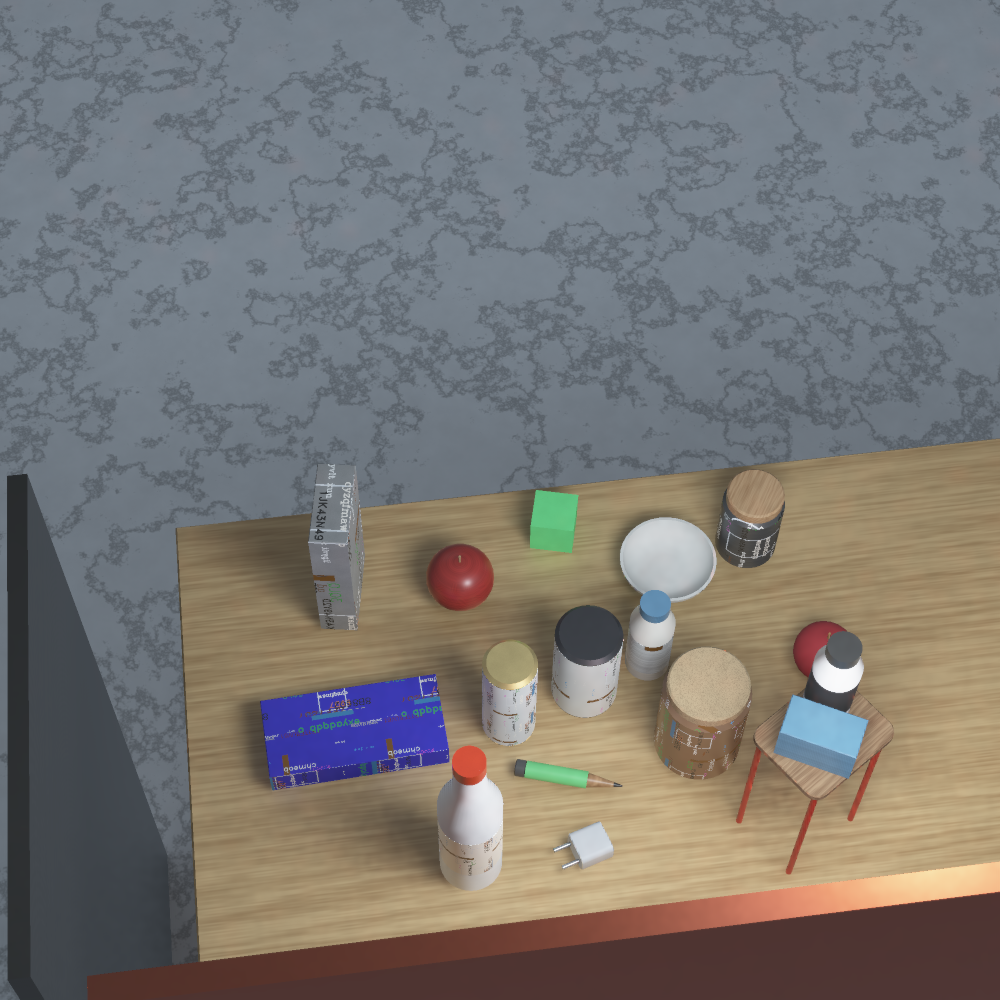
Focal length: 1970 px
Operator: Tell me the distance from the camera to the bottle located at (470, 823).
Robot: The bottle located at (470, 823) sits about 5.7 feet away.
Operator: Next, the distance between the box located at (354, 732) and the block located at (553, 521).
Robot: roughly 1.0 feet
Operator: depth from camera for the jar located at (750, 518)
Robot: Somewhere near 6.5 feet.
